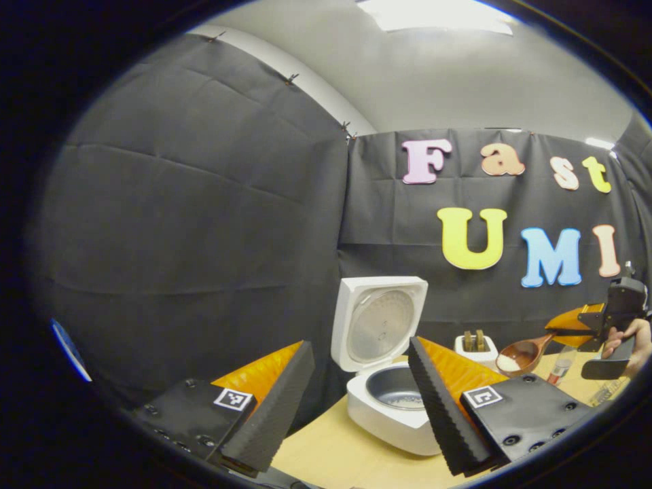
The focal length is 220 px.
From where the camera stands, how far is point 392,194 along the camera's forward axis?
1.146 m

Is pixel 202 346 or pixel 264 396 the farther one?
pixel 202 346

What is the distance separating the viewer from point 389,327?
0.487 m

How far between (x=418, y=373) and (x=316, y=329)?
1.023 metres

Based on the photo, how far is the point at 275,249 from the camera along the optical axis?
2.882 feet

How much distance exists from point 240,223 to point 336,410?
2.408ft

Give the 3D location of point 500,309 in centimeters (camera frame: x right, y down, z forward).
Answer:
(77.0, 33.8, 70.1)

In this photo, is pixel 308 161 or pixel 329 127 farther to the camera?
pixel 329 127

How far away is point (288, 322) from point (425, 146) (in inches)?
52.99

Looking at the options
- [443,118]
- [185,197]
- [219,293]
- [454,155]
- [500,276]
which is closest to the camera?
[185,197]

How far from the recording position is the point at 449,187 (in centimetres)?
97.2

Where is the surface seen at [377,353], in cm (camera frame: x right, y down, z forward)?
(12.2, 32.1, 48.4)

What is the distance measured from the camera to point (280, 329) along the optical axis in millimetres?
852

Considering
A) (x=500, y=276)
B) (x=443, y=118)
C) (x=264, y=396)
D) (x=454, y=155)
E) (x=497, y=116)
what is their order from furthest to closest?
(x=443, y=118), (x=497, y=116), (x=454, y=155), (x=500, y=276), (x=264, y=396)

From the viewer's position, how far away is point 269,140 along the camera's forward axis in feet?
2.704

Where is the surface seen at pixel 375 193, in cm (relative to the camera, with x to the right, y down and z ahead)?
(28.4, -34.1, 120.5)

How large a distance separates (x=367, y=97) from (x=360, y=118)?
0.493 m

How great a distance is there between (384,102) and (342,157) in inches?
82.01

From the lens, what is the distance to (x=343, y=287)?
16.23 inches

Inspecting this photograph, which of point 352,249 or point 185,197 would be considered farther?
point 352,249

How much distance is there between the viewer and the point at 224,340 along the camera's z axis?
0.638 m

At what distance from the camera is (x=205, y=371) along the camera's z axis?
536 millimetres

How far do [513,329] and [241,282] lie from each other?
46.53 inches
